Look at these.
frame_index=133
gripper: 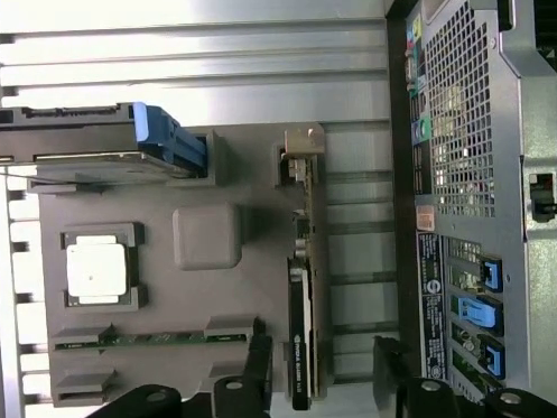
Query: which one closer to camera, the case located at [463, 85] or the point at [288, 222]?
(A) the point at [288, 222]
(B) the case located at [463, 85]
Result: B
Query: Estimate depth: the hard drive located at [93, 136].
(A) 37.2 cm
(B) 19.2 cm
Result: B
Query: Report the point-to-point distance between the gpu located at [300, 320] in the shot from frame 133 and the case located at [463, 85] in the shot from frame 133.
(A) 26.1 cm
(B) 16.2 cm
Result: B
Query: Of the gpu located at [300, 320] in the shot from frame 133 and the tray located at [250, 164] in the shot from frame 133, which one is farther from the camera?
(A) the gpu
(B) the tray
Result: B
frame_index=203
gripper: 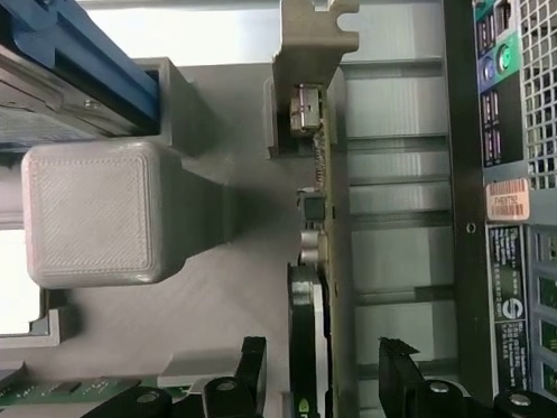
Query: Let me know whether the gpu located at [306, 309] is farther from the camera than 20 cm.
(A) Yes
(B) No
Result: B
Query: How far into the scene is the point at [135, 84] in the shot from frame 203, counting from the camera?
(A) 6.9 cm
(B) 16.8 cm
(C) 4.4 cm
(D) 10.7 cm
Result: B
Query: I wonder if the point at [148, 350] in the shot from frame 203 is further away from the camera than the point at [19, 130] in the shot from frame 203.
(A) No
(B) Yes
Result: B
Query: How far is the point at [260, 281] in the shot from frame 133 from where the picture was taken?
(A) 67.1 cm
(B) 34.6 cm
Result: B
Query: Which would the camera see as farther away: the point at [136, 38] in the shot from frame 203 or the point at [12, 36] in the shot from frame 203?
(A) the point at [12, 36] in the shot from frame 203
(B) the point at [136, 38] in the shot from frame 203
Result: B
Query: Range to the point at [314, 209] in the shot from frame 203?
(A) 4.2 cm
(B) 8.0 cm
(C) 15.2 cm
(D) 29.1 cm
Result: C
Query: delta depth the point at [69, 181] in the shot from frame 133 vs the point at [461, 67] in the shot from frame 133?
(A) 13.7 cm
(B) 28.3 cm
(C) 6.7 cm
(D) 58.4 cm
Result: C
